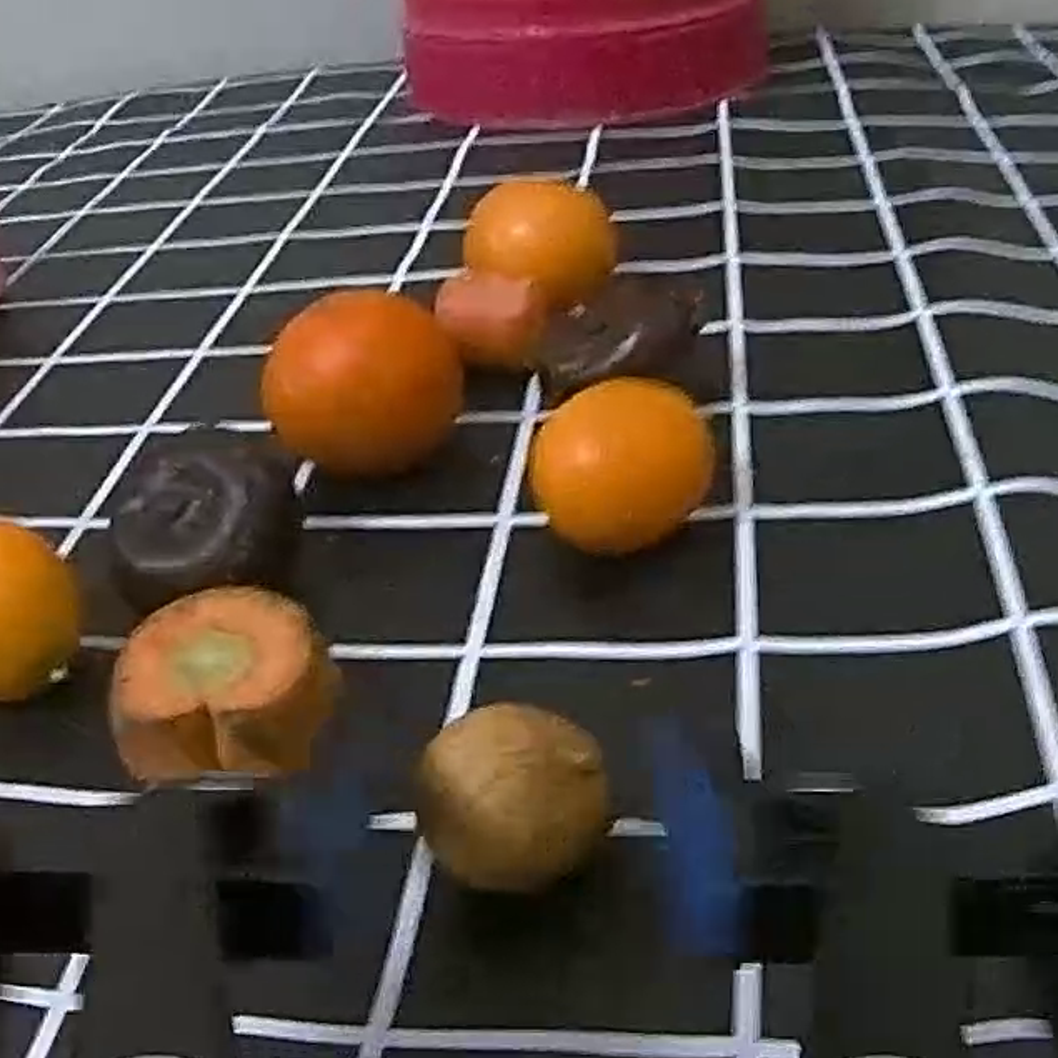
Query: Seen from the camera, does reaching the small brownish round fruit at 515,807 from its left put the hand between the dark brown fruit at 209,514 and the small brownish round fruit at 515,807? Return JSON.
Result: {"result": "yes"}
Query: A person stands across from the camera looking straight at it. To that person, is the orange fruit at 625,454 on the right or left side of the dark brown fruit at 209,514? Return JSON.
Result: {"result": "left"}
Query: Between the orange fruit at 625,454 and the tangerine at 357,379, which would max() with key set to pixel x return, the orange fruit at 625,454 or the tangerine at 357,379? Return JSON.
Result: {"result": "the orange fruit"}
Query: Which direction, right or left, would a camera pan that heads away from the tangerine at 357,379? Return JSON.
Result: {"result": "right"}
